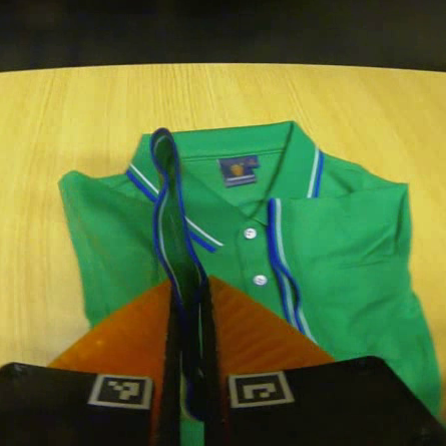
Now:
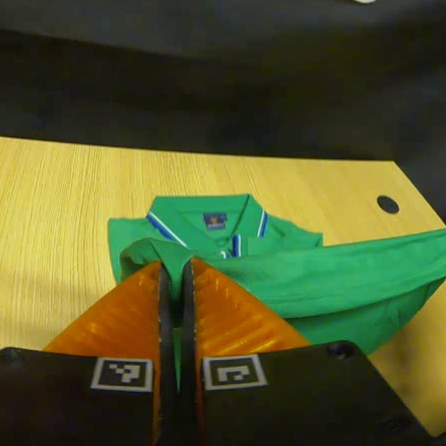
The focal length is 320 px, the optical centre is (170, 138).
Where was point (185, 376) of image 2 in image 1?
on the gripper
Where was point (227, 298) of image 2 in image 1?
on the gripper
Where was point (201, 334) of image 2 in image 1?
on the gripper
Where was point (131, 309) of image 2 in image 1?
on the gripper
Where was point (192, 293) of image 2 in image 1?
on the gripper
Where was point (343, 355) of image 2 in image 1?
on the gripper
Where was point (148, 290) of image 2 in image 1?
on the gripper
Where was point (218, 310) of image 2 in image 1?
on the gripper
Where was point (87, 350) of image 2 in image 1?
on the gripper
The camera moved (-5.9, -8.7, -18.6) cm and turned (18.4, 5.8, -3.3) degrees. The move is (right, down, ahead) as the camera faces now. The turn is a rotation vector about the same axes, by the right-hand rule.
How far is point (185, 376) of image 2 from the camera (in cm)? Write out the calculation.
In image 1: it moves with the camera, so can't triangulate
Depth by eye: about 6.5 cm
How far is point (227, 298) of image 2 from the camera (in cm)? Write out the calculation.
In image 1: it moves with the camera, so can't triangulate
Depth by eye: about 10.7 cm
